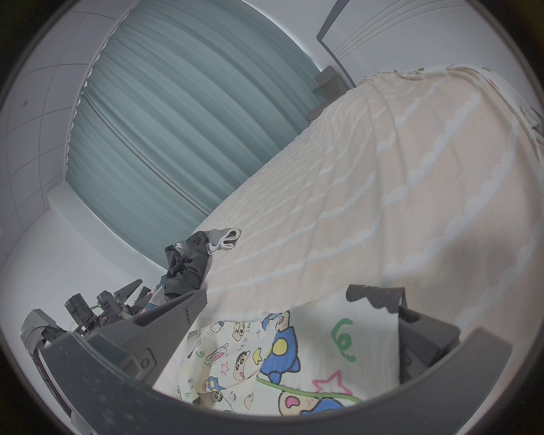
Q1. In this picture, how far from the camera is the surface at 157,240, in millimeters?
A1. Roughly 1801 mm from the viewpoint.

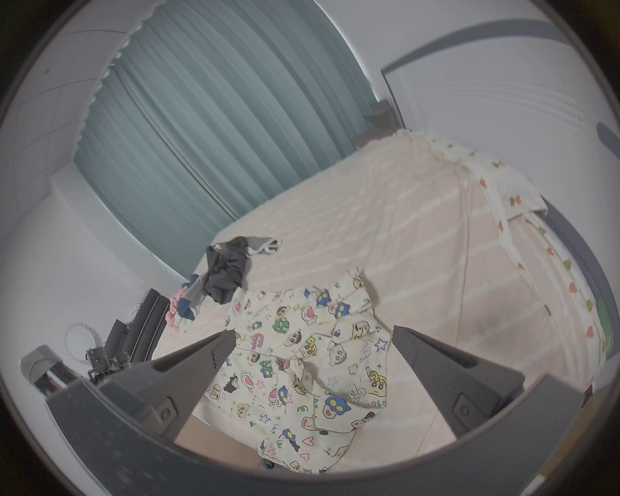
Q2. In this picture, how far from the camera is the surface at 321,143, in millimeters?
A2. Roughly 1305 mm from the viewpoint.

